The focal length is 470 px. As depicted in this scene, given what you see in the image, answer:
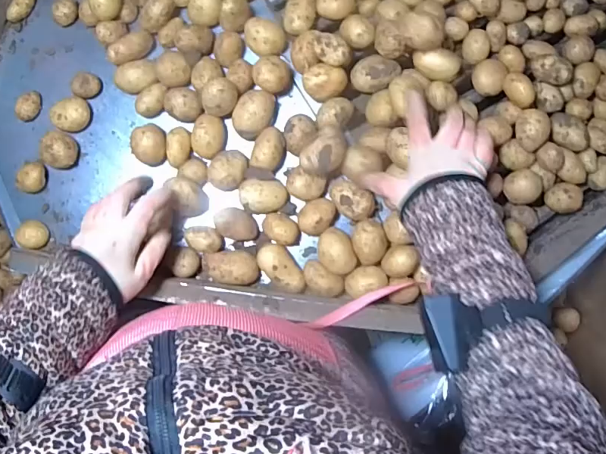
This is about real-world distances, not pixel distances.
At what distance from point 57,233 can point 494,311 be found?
0.51m

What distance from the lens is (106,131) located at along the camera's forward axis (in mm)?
543

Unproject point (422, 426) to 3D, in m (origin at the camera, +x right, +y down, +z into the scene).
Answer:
(0.133, 0.235, 0.498)

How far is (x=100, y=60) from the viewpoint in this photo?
540 millimetres

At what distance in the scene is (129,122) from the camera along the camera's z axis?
545 mm

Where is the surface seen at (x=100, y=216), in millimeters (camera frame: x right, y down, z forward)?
(-203, -10, 433)

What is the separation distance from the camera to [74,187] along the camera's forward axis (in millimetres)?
529

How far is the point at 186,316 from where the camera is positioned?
421 mm

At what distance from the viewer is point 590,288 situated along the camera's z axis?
69.3cm

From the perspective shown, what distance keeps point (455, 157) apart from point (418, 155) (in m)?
0.04

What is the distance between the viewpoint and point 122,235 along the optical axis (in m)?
0.42

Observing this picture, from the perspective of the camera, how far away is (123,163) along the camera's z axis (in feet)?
1.79

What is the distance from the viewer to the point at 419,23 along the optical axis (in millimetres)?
456

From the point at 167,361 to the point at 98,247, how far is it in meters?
0.18

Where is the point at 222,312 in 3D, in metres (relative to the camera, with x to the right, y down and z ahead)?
(-0.079, 0.082, 0.443)

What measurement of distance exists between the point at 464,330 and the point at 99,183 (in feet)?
1.45

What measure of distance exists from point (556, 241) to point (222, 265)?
39.6 centimetres
